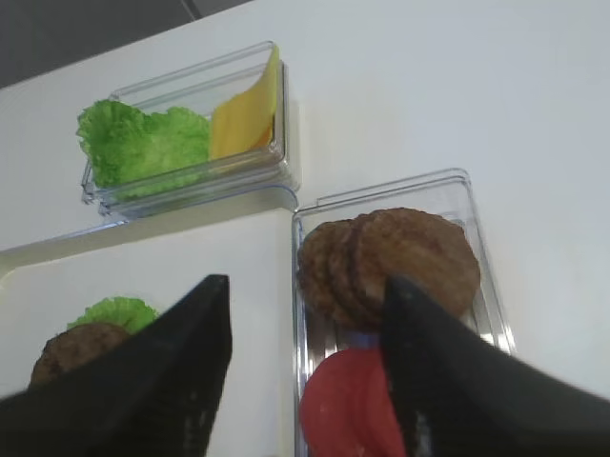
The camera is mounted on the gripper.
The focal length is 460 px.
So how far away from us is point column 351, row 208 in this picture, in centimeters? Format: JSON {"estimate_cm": 35.2}
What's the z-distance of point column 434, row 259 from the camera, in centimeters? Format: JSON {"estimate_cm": 31.7}
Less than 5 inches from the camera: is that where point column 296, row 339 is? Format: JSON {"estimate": false}
